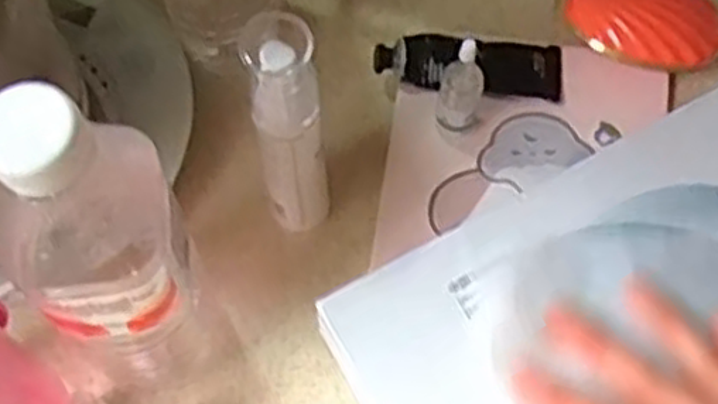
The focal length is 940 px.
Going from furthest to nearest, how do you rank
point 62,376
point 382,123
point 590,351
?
point 382,123, point 62,376, point 590,351

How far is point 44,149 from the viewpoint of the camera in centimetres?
28.1

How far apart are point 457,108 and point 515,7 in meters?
0.104

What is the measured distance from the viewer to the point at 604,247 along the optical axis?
0.436 meters

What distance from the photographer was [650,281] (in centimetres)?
42.5

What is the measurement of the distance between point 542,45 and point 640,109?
0.064 metres

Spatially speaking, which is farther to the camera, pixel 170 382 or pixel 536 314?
pixel 170 382

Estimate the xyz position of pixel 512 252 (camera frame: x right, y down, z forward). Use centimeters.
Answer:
(7.1, 2.3, 43.7)

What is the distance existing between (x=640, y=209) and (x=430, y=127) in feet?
0.398

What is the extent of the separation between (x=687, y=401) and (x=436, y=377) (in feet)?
0.345

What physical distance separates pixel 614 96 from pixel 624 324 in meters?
0.153

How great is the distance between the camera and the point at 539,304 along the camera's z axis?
1.393 ft

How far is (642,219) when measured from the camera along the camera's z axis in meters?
0.444

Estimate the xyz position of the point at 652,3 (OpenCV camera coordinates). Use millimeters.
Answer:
(158, -107, 514)

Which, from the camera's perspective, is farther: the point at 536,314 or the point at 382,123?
the point at 382,123

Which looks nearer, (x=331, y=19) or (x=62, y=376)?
(x=62, y=376)

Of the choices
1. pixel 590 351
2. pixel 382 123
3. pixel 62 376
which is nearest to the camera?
pixel 590 351

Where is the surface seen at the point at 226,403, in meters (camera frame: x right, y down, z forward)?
(-0.066, 0.100, 0.465)

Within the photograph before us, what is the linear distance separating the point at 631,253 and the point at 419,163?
125 millimetres

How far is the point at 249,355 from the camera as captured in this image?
1.563 feet

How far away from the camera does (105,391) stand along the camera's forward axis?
1.507ft

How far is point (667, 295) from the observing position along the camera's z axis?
423 mm

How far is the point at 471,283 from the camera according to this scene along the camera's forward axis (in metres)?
0.429
